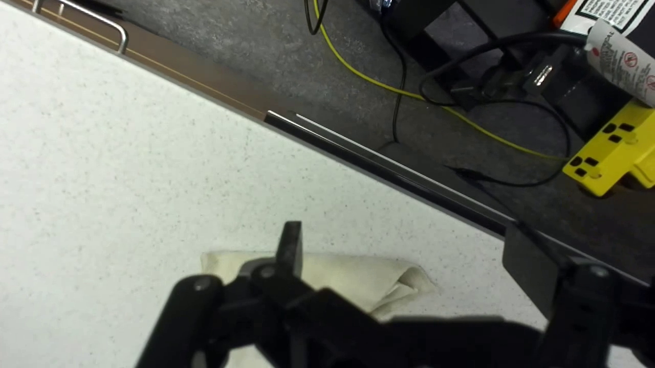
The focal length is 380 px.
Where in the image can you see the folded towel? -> (x=352, y=278)
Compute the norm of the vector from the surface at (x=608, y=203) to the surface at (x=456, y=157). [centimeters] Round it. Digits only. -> 53
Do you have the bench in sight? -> Yes
